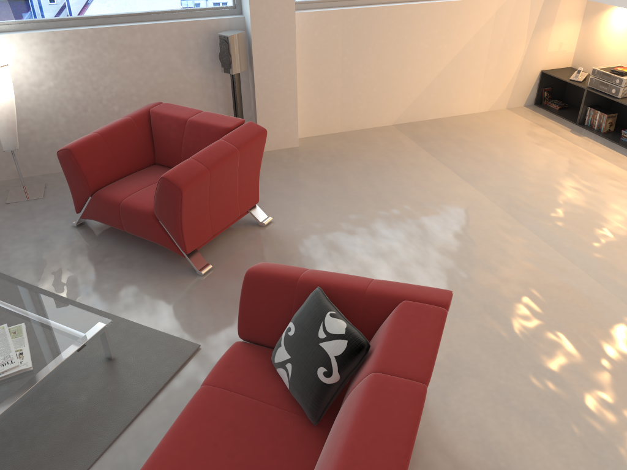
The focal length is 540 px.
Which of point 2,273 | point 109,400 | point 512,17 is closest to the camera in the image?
point 109,400

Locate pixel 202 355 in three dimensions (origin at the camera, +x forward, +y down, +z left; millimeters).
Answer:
(2947, 656, 600)

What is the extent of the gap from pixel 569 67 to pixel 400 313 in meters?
5.32

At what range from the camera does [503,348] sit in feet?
9.75

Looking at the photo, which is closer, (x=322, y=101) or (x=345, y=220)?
(x=345, y=220)

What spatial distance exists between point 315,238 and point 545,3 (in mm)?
3854

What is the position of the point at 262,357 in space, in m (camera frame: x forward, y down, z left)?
(2.39, 0.54, 0.23)

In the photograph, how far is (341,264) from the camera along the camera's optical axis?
12.0 ft

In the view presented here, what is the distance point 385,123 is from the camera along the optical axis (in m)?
5.77

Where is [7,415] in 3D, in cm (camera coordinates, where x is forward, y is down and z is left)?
(261, 87, 147)

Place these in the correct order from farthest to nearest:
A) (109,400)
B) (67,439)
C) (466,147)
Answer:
(466,147), (109,400), (67,439)

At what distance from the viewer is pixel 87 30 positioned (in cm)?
439

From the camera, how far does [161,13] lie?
15.2 feet

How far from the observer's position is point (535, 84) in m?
6.17

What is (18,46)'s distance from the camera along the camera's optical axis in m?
4.29

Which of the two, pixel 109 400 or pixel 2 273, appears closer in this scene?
pixel 109 400

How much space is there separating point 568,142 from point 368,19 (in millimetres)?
2302

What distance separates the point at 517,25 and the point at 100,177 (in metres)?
4.49

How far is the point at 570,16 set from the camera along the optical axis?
231 inches

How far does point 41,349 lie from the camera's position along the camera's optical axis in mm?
2587

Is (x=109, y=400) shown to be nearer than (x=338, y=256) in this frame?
Yes

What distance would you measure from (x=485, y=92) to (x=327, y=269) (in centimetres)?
350

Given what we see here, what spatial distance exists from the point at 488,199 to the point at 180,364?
278 cm
